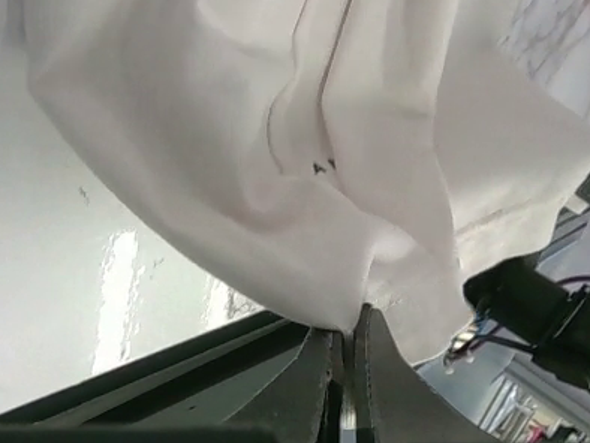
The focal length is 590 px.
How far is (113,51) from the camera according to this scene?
157 mm

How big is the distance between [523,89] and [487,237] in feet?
0.27

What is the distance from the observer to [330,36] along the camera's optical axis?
0.22 meters

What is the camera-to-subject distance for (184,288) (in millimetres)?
236

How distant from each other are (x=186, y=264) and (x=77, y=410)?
0.07 metres

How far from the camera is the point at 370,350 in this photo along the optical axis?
10.4cm

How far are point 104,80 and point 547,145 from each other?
17.7cm

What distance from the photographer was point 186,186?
0.527ft

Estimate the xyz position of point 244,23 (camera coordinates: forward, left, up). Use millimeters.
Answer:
(175, 14, 58)

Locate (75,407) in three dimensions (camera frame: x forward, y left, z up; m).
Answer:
(0.227, 0.082, -0.071)

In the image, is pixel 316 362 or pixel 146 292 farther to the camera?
pixel 146 292

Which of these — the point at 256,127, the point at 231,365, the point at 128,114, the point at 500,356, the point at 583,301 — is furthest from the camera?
the point at 500,356

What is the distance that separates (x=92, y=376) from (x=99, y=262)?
53 mm

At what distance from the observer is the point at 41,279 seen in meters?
0.18

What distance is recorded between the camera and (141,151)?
0.522ft

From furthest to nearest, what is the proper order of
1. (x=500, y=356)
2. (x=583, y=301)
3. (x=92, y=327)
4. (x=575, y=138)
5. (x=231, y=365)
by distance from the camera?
(x=500, y=356) → (x=583, y=301) → (x=231, y=365) → (x=575, y=138) → (x=92, y=327)

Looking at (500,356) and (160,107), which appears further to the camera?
(500,356)

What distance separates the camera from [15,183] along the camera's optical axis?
163mm

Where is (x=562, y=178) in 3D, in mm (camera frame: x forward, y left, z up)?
(236, -112, 18)

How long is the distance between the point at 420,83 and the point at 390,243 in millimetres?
87

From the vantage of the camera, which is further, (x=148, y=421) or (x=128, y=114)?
(x=148, y=421)

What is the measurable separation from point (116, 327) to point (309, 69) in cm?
11.7

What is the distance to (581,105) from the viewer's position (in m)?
0.49
